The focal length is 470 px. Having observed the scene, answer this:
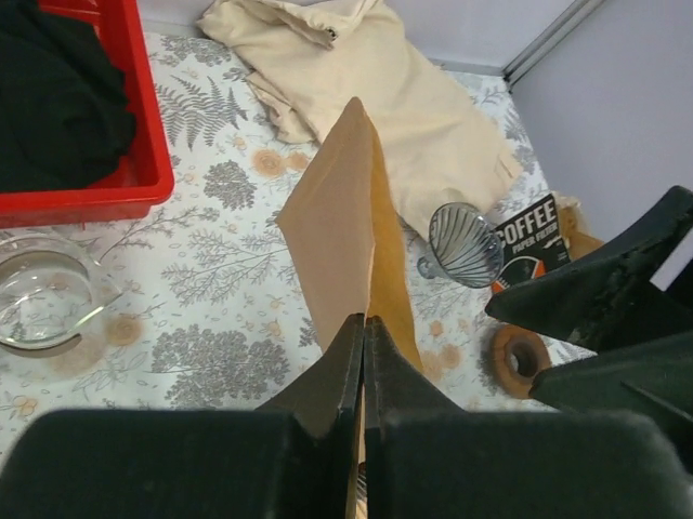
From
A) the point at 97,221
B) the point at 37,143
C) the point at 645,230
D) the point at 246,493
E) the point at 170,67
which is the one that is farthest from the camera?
the point at 170,67

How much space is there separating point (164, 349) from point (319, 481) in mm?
434

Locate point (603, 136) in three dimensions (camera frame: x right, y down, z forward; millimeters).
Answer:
(442, -211, 773)

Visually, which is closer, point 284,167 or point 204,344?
point 204,344

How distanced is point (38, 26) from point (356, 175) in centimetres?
44.5

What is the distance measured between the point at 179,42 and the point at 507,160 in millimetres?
492

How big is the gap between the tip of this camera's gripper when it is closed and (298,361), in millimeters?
361

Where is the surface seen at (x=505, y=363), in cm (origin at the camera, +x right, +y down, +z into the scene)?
(20.2, 13.3, 57.8)

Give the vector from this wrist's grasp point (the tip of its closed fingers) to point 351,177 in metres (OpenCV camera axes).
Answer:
(-0.005, -0.043, -0.017)

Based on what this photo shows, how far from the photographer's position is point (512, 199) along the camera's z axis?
74.5 centimetres

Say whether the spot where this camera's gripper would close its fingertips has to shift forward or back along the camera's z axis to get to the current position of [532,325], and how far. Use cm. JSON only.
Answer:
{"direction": "forward", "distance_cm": 9.7}

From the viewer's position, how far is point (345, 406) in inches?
3.05

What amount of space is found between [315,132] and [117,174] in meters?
0.235

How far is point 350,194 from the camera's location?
0.436 feet

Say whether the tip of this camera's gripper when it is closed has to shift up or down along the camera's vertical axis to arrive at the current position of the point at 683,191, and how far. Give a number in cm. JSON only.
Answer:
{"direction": "up", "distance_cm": 5.6}

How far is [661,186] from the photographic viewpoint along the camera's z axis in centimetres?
70.4

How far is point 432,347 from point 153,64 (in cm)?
47.1

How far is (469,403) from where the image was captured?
56.8 cm

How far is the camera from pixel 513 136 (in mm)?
811

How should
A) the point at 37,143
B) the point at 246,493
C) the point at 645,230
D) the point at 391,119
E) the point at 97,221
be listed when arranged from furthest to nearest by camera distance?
the point at 391,119, the point at 97,221, the point at 37,143, the point at 645,230, the point at 246,493

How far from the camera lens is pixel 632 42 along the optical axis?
0.711 m

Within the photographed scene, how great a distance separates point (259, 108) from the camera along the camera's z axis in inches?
23.31

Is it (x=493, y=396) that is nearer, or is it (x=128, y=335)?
(x=128, y=335)

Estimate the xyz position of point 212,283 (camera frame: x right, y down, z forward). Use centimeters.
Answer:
(-13.7, 2.5, 48.6)

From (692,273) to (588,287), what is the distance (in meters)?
0.052

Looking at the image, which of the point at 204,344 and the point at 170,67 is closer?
the point at 204,344

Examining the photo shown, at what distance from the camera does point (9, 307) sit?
405mm
